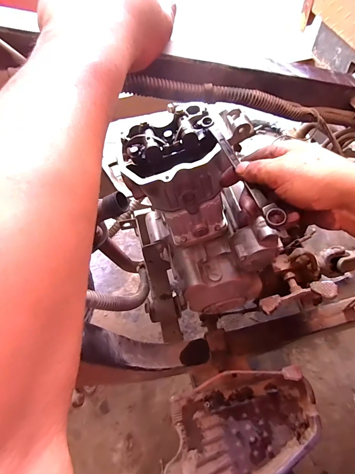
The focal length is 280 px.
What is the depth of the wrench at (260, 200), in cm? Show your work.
Opposite edges: (207, 126), (284, 224)
Actual size parallel to the image plane ~ 14.6 cm
Size in the image = sqrt((284 - 207)**2 + (224 - 126)**2) = 125 px
Distance from the camera = focal length * actual size / size in the image = 280 * 14.6 / 125 = 32.7 cm
